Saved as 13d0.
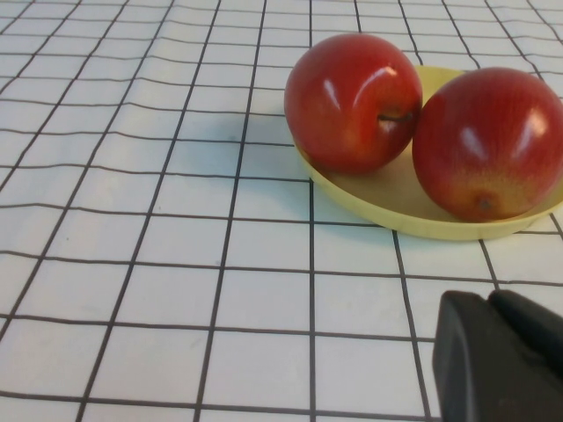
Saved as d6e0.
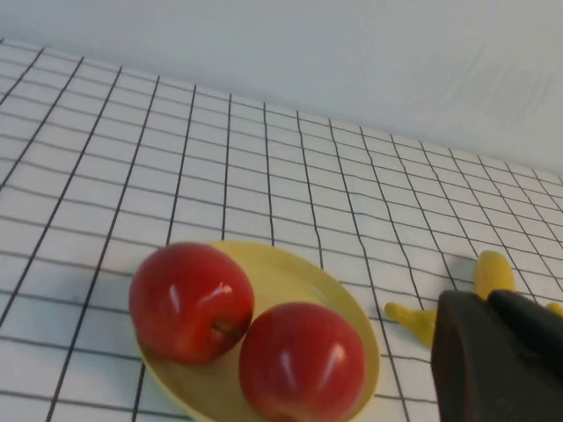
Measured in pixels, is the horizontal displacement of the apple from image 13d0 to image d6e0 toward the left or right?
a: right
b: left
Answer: b
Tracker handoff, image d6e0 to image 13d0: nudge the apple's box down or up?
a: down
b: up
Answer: b
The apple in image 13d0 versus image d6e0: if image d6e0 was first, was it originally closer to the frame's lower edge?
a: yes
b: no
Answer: a
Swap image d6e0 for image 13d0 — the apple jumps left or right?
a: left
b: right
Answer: b
